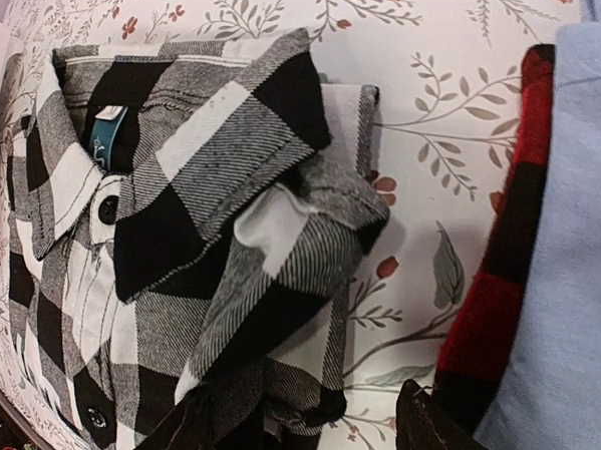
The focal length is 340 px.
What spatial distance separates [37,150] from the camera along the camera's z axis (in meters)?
0.14

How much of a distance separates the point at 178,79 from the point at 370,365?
0.14 m

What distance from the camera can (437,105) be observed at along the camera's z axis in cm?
12.0

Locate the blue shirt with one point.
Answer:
(579,237)

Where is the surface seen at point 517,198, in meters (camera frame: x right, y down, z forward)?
(0.068, -0.008, 0.092)

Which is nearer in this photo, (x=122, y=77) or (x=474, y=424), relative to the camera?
(x=474, y=424)

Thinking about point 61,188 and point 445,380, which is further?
point 61,188

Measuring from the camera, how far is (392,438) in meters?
0.12

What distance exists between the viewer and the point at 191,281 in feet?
0.37

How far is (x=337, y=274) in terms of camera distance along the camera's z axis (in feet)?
0.29

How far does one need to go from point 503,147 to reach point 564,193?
4.4 cm

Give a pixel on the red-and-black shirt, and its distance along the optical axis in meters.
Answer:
[499,277], 0.093 meters

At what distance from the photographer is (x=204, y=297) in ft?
0.38

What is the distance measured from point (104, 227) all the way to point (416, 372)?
13.8cm

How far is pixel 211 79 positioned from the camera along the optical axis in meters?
0.12

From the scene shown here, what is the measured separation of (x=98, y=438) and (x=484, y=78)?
23.8 cm

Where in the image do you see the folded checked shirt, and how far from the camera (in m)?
[198,216], 0.103 m

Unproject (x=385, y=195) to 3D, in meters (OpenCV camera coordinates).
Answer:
(0.032, -0.011, 0.127)

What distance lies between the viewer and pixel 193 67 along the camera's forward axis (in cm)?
12.6

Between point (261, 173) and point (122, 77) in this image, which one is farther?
point (122, 77)
